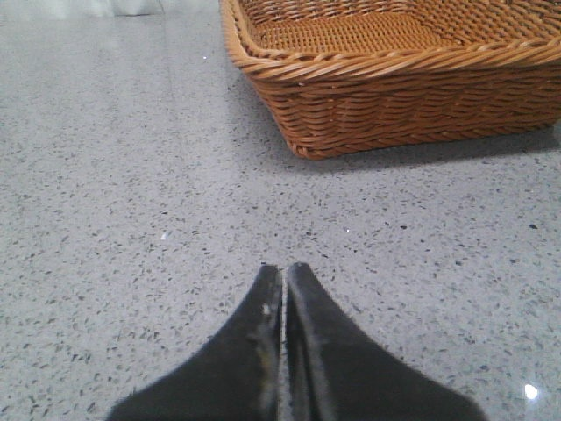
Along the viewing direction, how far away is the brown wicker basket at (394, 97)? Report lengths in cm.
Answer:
The brown wicker basket at (394, 97) sits about 21.9 cm away.
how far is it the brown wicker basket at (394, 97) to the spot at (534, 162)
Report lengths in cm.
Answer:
Estimated: 9.6 cm.
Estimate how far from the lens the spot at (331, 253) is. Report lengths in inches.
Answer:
About 7.6 in from the camera.
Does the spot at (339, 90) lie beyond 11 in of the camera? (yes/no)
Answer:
no
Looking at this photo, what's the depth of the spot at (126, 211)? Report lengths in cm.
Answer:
22.4 cm or so.
